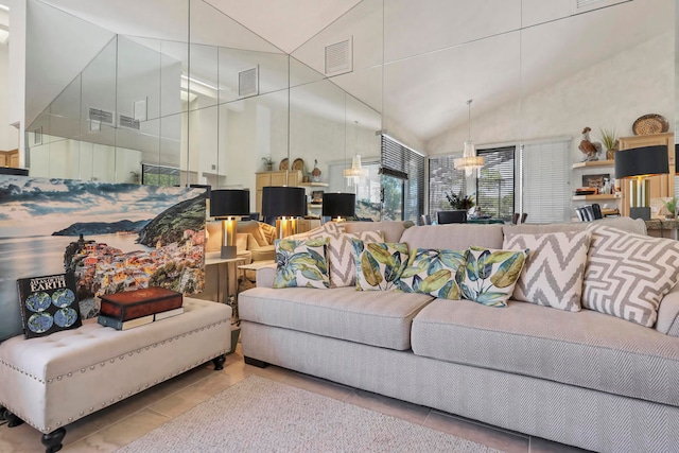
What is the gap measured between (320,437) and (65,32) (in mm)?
2853

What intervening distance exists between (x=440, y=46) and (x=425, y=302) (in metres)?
3.48

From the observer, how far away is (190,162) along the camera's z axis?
3.49 m

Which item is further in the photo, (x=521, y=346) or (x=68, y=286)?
(x=68, y=286)

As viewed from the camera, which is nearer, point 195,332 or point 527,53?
point 195,332

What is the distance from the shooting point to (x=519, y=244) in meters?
2.08

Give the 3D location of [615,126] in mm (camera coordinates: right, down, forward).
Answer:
(2862, -1033, 3602)

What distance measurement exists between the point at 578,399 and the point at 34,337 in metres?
2.40

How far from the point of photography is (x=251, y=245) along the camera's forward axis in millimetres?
3881

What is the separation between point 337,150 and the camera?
5.02 m

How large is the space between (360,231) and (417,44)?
9.59 ft

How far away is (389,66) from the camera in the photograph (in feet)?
14.9

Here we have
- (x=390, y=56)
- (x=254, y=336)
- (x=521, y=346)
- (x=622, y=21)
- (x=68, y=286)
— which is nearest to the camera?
(x=521, y=346)

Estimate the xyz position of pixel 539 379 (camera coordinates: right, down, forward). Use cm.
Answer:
(86, 65, 149)

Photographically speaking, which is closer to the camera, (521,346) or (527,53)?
(521,346)

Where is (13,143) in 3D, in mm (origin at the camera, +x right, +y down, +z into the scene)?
(-1898, -481, 2023)

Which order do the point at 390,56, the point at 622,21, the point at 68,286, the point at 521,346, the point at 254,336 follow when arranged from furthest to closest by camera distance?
the point at 390,56
the point at 622,21
the point at 254,336
the point at 68,286
the point at 521,346

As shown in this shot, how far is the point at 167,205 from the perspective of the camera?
2.39 metres

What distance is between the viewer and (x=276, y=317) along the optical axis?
2.16m

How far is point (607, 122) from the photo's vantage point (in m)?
3.60

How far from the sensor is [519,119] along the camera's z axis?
3865 millimetres

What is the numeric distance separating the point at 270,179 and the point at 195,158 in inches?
52.8

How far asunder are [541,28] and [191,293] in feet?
14.0
